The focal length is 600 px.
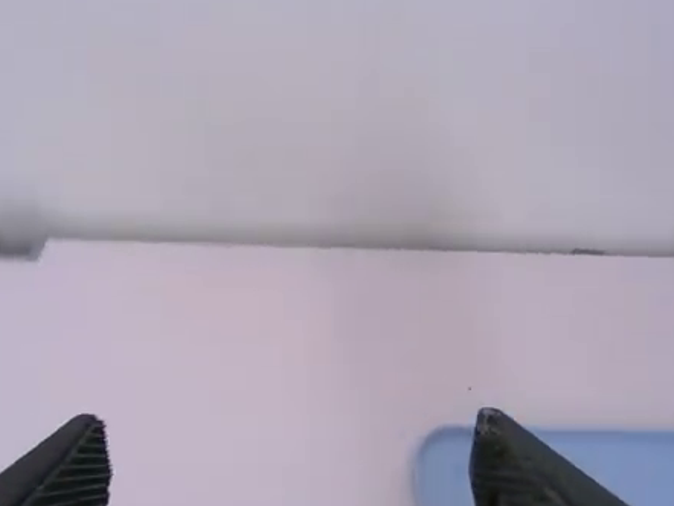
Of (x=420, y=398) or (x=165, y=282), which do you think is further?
(x=165, y=282)

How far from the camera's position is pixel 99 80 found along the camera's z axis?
1.556ft

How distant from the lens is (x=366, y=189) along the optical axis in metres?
0.57

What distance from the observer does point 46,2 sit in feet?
1.40

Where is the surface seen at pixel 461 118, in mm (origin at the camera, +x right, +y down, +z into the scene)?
(106, -117, 524)

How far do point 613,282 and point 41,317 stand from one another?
52.6 cm

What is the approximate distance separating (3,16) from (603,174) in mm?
535

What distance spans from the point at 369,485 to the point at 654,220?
402 mm

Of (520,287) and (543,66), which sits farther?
(520,287)

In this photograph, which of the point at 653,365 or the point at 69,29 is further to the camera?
the point at 653,365

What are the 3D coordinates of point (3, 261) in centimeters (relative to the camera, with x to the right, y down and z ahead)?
(-30.9, 0.8, 52.9)

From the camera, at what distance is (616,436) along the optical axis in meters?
0.46

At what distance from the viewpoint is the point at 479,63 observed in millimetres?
490

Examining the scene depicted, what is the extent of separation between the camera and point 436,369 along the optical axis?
49.5cm

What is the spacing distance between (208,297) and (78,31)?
0.803ft

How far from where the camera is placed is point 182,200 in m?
0.56

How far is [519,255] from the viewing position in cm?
61.2

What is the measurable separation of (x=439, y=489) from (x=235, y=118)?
330mm

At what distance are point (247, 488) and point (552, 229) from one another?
1.288 feet

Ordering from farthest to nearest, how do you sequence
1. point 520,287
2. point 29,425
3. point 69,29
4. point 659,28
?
point 520,287 > point 659,28 > point 69,29 > point 29,425

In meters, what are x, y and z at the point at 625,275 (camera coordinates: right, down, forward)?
(0.280, 0.021, 0.608)

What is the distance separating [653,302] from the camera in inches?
22.92

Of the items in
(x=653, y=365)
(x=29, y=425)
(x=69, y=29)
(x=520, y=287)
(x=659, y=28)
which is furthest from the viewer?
(x=520, y=287)
